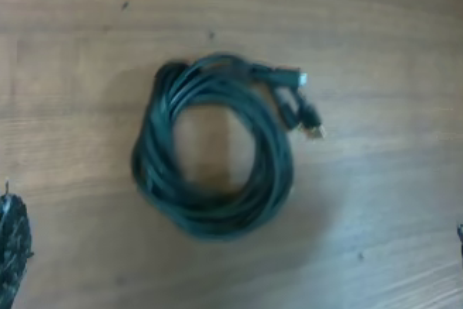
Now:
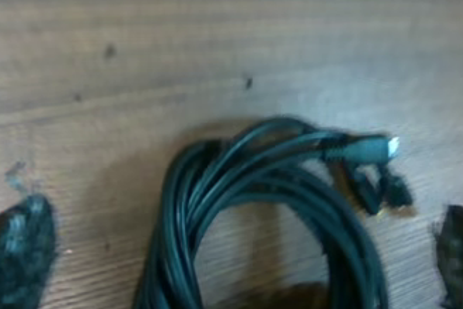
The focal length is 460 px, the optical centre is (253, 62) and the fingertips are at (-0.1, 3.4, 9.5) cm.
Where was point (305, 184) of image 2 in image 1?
[242, 94]
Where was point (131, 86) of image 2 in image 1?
[137, 27]
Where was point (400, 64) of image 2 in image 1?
[318, 38]
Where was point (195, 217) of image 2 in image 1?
[172, 103]
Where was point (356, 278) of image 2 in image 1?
[269, 147]
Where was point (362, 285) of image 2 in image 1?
[273, 152]
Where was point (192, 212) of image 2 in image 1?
[170, 100]
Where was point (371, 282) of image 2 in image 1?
[280, 152]
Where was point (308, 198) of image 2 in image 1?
[244, 102]
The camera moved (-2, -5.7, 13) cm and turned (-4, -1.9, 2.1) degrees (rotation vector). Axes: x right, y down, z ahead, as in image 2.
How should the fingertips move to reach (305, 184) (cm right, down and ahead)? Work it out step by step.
Same point in image 1: (242, 94)
Lens distortion: small
With the camera's turn undone = (242, 94) rotated by (4, 1.9, -2.1) degrees = (258, 62)
Disparity in y = 62 - 184 = -122 px
Pixels from centre = 62 - 62 = 0 px
Depth = (focal length · move down - pixels from centre · move ahead) / disparity = (460 · (-5.7) - 0 · 13) / (-122) = (-2622 - 0) / (-122) = -2622 / (-122) = 21.5 cm
Right of the camera = (x - centre x) · depth / focal length = (305 - 253) · 21.5 / 460 = 2.4 cm
Down from the camera = (y - centre y) · depth / focal length = (184 - 62) · 21.5 / 460 = 5.7 cm
Offset = (right, down, depth) - fingertips = (2.4, 5.7, 21.5) - (-0.1, 3.4, 9.5) = (2.5, 2.3, 12.0) cm
Would the fingertips close on that exact spot? no
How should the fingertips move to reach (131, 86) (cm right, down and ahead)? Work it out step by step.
Same point in image 1: (137, 27)
Lens distortion: small
With the camera's turn undone = (137, 27) rotated by (4, 1.9, -2.1) degrees = (151, -1)
Disparity in y = -1 - 86 = -87 px
Pixels from centre = -1 - 62 = -63 px
Depth = (focal length · move down - pixels from centre · move ahead) / disparity = (460 · (-5.7) - (-63) · 13) / (-87) = (-2622 - (-819)) / (-87) = -1803 / (-87) = 20.7 cm
Right of the camera = (x - centre x) · depth / focal length = (131 - 253) · 20.7 / 460 = -5.5 cm
Down from the camera = (y - centre y) · depth / focal length = (86 - 62) · 20.7 / 460 = 1.1 cm
Offset = (right, down, depth) - fingertips = (-5.5, 1.1, 20.7) - (-0.1, 3.4, 9.5) = (-5.4, -2.3, 11.2) cm
Would the fingertips close on that exact spot? no
